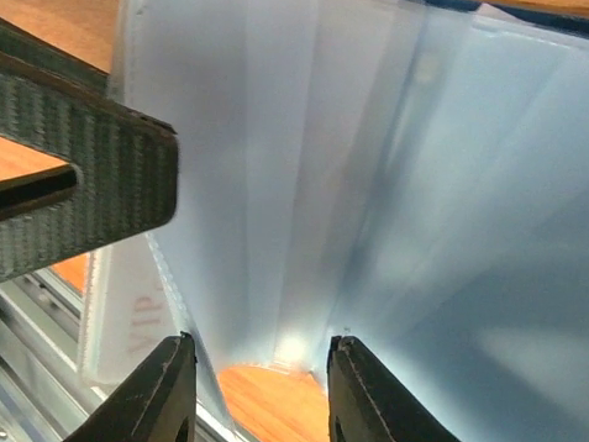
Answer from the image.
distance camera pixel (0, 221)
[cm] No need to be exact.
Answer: roughly 7 cm
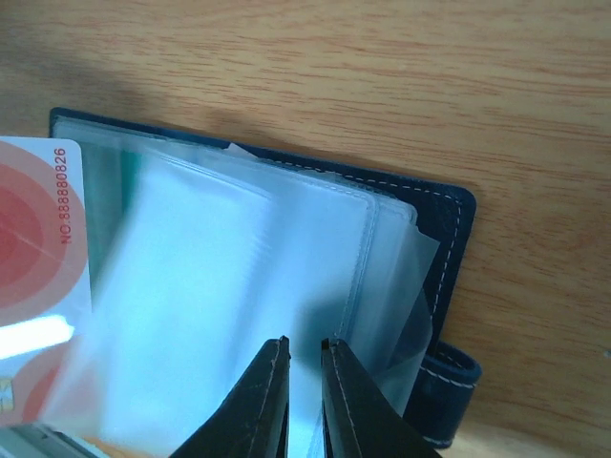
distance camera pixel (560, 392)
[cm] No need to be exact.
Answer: roughly 9 cm
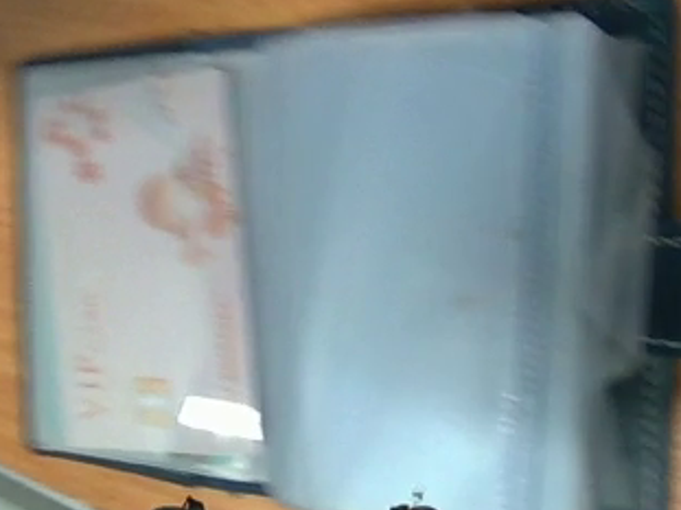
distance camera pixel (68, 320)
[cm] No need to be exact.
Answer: roughly 21 cm
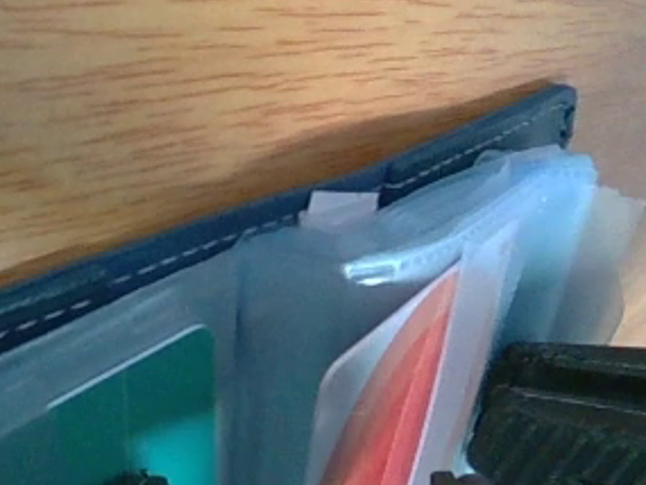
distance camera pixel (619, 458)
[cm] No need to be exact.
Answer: roughly 13 cm
